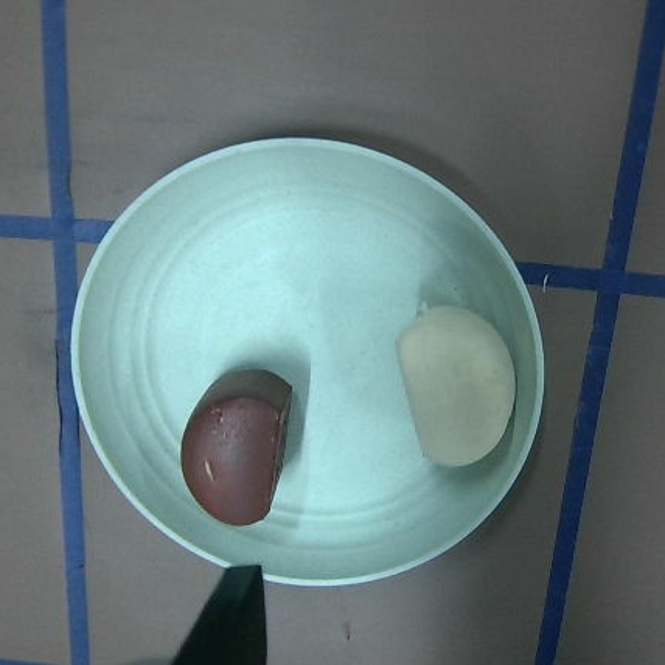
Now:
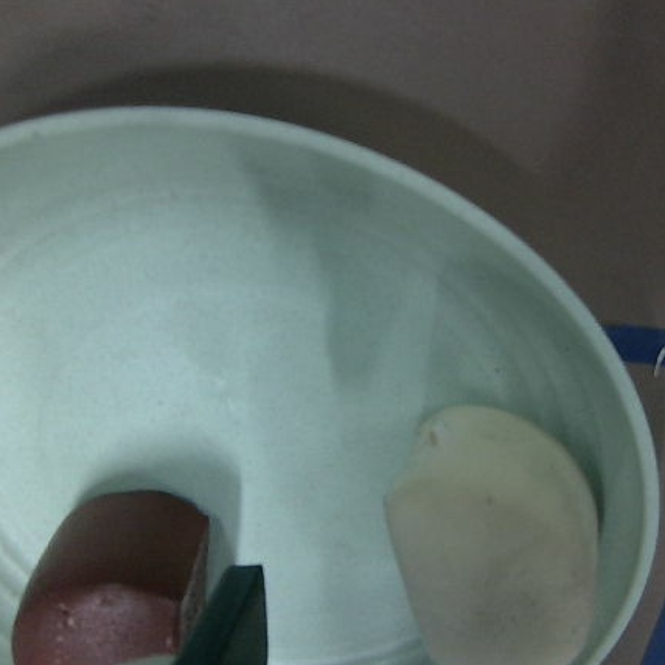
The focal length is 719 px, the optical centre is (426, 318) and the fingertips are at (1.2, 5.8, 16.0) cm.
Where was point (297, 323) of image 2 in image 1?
[347, 264]
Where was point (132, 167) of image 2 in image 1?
[271, 174]
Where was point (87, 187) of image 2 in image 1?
[246, 186]
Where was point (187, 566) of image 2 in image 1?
[282, 401]
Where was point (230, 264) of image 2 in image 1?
[313, 230]
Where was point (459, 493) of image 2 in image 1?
[434, 329]
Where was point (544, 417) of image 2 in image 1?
[482, 312]
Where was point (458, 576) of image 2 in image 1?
[435, 378]
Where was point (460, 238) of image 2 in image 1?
[432, 206]
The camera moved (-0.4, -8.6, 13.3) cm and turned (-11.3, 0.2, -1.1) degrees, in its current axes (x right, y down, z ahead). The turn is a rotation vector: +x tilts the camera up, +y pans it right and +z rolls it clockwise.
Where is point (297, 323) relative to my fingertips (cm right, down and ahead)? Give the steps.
Same point in image 1: (347, 264)
Lens distortion: small
With the camera's turn undone = (347, 264) rotated by (11.3, -0.2, 1.1) degrees = (344, 116)
Shift in y = 116 - 323 = -207 px
Pixels from centre = 116 - 318 = -202 px
Depth = (focal length · move down - pixels from centre · move ahead) / shift = (719 · (-8.6) - (-202) · 13.3) / (-207) = (-6183.4 - (-2686.6)) / (-207) = -3496.8 / (-207) = 16.9 cm
Right of the camera = (x - centre x) · depth / focal length = (297 - 426) · 16.9 / 719 = -3.0 cm
Down from the camera = (y - centre y) · depth / focal length = (323 - 318) · 16.9 / 719 = 0.1 cm
Offset = (right, down, depth) - fingertips = (-3.0, 0.1, 16.9) - (1.2, 5.8, 16.0) = (-4.2, -5.7, 0.9) cm
Would closing now pinch that exact spot? no
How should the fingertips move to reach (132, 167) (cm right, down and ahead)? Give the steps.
Same point in image 1: (271, 174)
Lens distortion: small
With the camera's turn undone = (271, 174) rotated by (11.3, -0.2, 1.1) degrees = (263, 15)
Shift in y = 15 - 167 = -152 px
Pixels from centre = 15 - 318 = -303 px
Depth = (focal length · move down - pixels from centre · move ahead) / shift = (719 · (-8.6) - (-303) · 13.3) / (-152) = (-6183.4 - (-4029.9)) / (-152) = -2153.5 / (-152) = 14.2 cm
Right of the camera = (x - centre x) · depth / focal length = (132 - 426) · 14.2 / 719 = -5.8 cm
Down from the camera = (y - centre y) · depth / focal length = (167 - 318) · 14.2 / 719 = -3.0 cm
Offset = (right, down, depth) - fingertips = (-5.8, -3.0, 14.2) - (1.2, 5.8, 16.0) = (-7.0, -8.8, -1.8) cm
Would closing now pinch that exact spot? no
